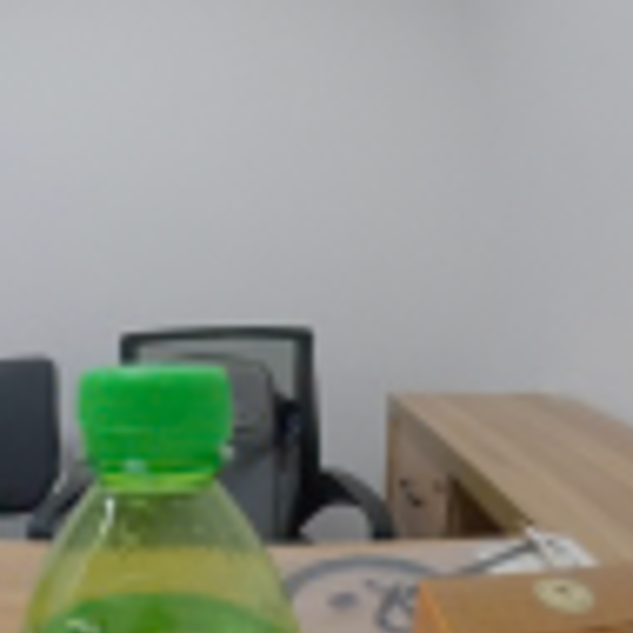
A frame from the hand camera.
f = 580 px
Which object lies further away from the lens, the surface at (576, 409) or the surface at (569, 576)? the surface at (576, 409)
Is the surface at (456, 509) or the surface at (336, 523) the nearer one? the surface at (456, 509)
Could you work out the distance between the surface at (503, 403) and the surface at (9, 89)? 1.5 m
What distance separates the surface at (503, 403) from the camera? 1.2 m
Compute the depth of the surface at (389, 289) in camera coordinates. 1.6 m
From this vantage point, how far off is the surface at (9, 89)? 1.4 m
